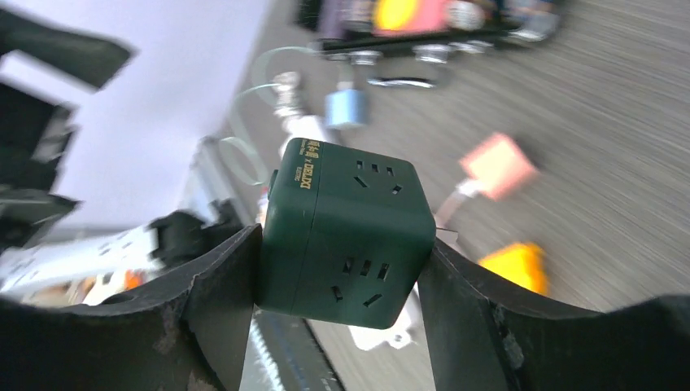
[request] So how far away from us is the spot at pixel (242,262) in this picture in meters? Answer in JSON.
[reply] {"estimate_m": 0.115}
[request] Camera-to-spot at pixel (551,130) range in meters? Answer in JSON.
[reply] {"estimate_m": 0.293}
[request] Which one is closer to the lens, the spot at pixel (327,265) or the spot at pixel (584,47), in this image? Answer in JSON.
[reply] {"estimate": "spot at pixel (327,265)"}
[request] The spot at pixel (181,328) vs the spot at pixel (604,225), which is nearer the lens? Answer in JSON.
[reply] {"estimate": "spot at pixel (181,328)"}
